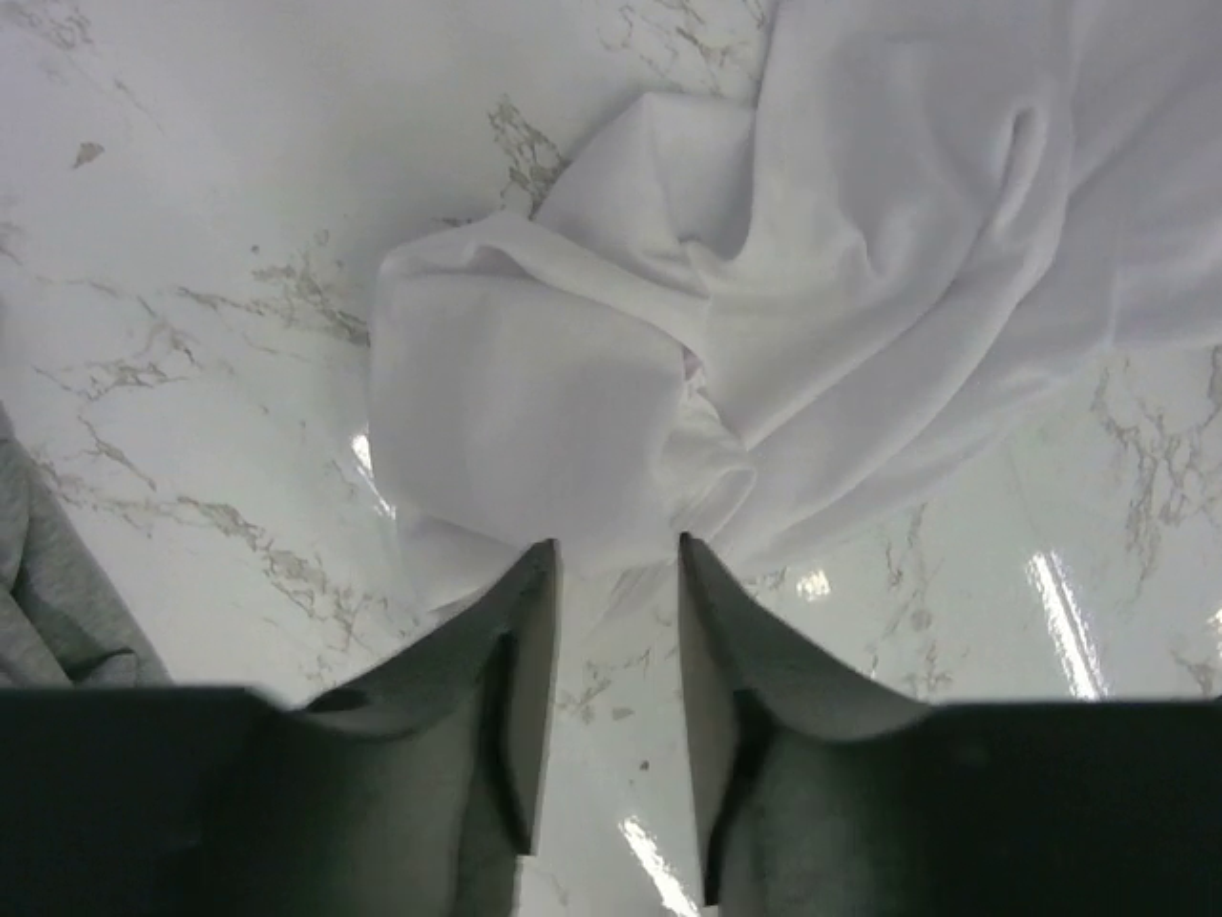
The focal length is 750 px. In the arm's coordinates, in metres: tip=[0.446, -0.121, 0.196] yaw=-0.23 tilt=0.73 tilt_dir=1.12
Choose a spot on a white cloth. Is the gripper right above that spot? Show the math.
White cloth: at (760, 319)
Where the gripper would land: (537, 432)
Offset right in the image ≈ 0.102 m
Offset up in the image ≈ 0.047 m
Image right, in the arm's axes = (cos(yaw), sin(yaw)) = (cos(-0.23), sin(-0.23)) = (0.974, -0.228)
Image up, in the arm's axes = (-sin(yaw), cos(yaw)) = (0.228, 0.974)
Move = offset right × image right + offset up × image up = 0.102 × (0.974, -0.228) + 0.047 × (0.228, 0.974) = (0.110, 0.023) m
Target = tip + move = (0.446, -0.121) + (0.110, 0.023) = (0.556, -0.098) m
Length of the move = √(0.110² + 0.023²) = 0.112 m
Lined up (within 0.02 m)? 0.112 ≥ 0.02, so no
